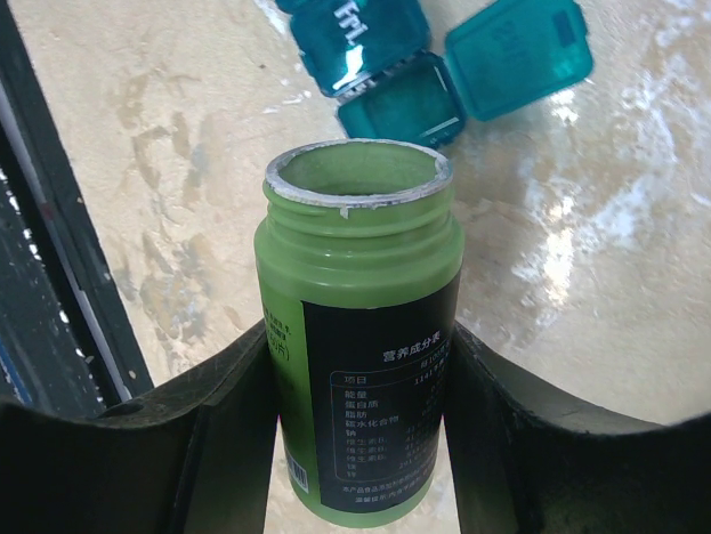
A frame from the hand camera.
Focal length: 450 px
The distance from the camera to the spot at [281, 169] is 0.10 metres.
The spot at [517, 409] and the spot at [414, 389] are 0.03 metres apart.
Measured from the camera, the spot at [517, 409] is 0.07 metres away.
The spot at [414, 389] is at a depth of 0.11 metres.
